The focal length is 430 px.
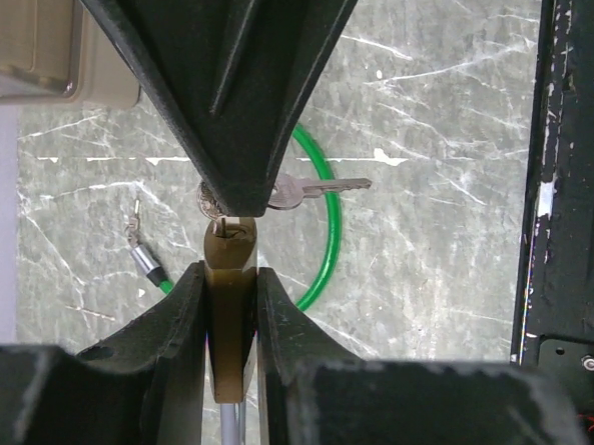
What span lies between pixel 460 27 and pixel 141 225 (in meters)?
0.429

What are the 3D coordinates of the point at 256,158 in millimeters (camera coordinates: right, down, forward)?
(-11, -18, 119)

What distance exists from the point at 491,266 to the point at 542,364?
91 mm

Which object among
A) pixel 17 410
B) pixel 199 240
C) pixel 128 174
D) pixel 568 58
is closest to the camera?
pixel 17 410

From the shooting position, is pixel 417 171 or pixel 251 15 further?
pixel 417 171

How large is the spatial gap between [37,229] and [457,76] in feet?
2.027

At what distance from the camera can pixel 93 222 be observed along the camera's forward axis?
1.954 feet

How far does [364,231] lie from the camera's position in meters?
0.452

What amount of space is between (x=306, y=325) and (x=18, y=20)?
46.5cm

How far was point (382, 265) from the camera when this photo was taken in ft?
1.464

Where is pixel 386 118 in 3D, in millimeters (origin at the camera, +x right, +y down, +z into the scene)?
(87, -103, 439)

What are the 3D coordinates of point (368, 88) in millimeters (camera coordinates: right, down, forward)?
(70, -135, 444)

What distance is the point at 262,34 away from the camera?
0.104 metres

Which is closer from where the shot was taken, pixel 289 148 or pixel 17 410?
pixel 17 410

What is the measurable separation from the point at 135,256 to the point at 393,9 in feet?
1.352

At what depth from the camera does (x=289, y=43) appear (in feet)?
0.356

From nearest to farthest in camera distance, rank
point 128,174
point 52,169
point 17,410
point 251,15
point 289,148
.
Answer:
1. point 17,410
2. point 251,15
3. point 289,148
4. point 128,174
5. point 52,169

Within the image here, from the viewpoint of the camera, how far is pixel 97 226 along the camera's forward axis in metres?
0.592

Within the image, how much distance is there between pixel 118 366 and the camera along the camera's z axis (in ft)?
0.209

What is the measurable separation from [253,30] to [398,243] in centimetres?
36.0

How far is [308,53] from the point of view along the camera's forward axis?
0.362 ft

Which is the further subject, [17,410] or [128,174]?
[128,174]

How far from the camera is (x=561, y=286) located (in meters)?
0.389
